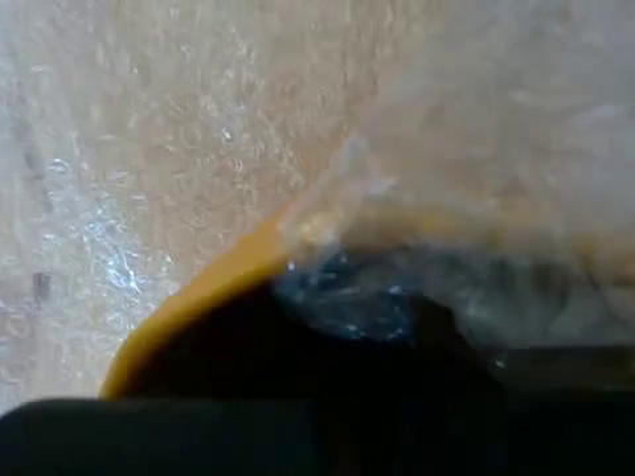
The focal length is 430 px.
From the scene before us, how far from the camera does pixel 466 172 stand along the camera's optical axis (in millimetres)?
146

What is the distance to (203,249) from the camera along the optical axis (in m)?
0.147

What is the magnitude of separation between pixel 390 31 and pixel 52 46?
11.0 cm

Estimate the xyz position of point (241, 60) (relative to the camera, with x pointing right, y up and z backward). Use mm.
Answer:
(-25, 57, -136)

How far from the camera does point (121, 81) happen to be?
0.450ft

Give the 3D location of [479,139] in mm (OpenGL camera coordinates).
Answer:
(53, 32, -143)

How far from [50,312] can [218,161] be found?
0.275 ft

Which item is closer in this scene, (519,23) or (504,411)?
(504,411)

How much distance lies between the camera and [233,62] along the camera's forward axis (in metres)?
0.136

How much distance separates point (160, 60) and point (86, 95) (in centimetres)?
2.8

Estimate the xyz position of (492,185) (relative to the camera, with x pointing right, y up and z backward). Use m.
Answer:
(0.059, 0.018, -0.147)

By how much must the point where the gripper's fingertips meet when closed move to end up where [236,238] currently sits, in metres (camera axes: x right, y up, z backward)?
(-0.033, 0.019, -0.037)

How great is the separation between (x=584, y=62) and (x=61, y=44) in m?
0.166

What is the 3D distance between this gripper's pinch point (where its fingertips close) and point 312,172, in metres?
0.053

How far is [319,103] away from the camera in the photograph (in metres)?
0.139

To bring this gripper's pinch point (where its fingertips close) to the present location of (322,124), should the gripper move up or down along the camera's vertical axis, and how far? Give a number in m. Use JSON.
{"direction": "up", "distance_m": 0.056}

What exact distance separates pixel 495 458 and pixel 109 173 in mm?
142

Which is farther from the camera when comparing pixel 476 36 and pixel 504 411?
pixel 476 36

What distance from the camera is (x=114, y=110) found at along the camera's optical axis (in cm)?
13.9

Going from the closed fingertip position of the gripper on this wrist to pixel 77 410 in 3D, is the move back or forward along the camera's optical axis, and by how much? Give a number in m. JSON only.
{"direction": "back", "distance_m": 0.077}

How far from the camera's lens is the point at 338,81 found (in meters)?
0.137

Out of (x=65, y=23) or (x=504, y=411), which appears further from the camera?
(x=65, y=23)

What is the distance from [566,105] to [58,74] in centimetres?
16.5

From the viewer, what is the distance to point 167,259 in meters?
0.148

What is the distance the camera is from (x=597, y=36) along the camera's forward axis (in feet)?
0.440
